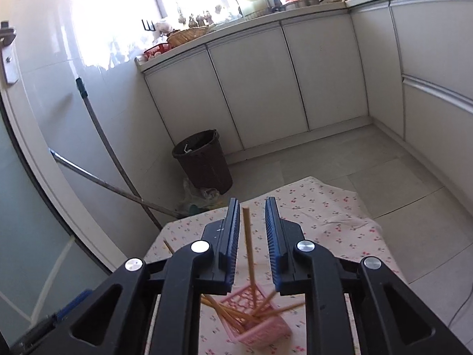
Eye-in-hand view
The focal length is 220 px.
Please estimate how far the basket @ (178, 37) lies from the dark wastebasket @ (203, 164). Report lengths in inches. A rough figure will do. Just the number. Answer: 30
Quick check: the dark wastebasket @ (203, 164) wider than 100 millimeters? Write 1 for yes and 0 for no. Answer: 1
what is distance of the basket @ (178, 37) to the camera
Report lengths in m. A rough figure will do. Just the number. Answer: 1.08
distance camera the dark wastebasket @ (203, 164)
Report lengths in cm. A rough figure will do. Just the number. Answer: 102
